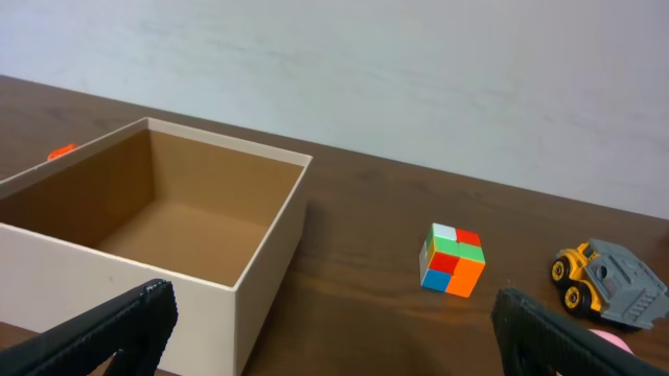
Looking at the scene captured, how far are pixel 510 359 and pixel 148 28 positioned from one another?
662mm

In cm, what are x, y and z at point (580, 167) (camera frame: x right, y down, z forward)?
(41.4, -3.1, 55.9)

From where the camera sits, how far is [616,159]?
543 millimetres

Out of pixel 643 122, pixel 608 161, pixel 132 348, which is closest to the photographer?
pixel 132 348

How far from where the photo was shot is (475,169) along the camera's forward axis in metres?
0.59

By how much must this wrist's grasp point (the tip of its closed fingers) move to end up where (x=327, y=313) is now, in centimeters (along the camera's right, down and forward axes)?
(-0.3, 7.9, 20.7)

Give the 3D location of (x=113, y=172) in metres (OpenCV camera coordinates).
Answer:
(-0.205, -0.013, 0.316)

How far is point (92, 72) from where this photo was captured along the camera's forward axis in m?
0.61

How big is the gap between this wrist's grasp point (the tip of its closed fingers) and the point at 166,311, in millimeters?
46

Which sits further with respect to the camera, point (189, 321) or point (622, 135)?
point (622, 135)

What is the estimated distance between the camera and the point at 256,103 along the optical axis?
0.59 metres

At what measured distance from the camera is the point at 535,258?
0.43 meters

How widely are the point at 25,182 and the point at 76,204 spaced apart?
50 mm

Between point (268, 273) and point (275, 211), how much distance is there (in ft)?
0.44

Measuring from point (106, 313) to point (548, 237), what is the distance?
53.6 cm

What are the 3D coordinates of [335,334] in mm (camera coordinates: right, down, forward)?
(3, 125, 285)

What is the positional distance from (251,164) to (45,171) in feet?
0.55

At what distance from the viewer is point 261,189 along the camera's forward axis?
0.37 meters

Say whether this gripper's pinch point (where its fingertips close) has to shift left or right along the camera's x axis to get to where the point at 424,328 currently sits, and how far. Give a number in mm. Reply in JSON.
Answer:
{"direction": "right", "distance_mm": 85}

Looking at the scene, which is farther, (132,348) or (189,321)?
(189,321)

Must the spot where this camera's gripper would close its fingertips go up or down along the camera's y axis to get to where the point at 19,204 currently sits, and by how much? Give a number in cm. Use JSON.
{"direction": "up", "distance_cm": 2.2}

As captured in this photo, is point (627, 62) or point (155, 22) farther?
point (155, 22)

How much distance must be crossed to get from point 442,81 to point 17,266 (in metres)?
0.53

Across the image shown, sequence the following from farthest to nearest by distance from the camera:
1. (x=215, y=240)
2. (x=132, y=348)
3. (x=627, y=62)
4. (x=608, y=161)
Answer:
(x=608, y=161)
(x=627, y=62)
(x=215, y=240)
(x=132, y=348)

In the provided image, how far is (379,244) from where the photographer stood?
398 millimetres

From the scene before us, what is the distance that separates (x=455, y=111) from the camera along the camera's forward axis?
0.54m

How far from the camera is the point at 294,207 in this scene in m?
0.29
